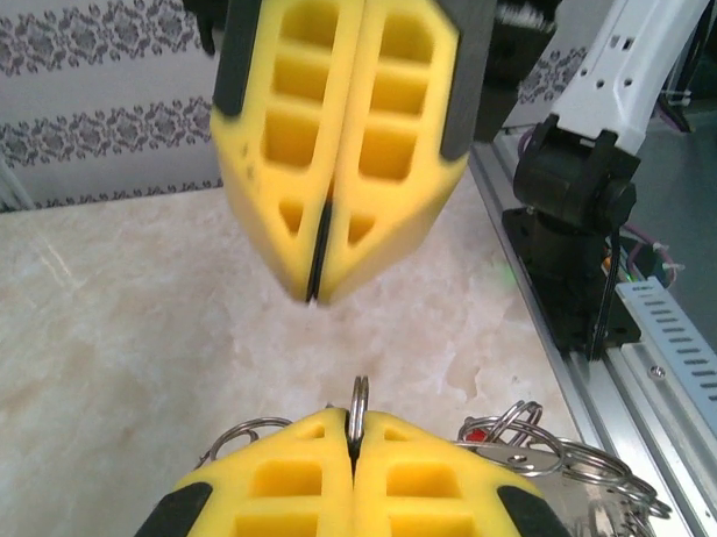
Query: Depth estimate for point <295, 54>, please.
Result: Around 9 cm.
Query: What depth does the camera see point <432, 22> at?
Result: Around 9 cm.
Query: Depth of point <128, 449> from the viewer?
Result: Around 37 cm.
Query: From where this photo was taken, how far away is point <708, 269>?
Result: Around 44 cm.
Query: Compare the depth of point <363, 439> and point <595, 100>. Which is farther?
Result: Point <595, 100>.
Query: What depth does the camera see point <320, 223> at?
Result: Around 9 cm.
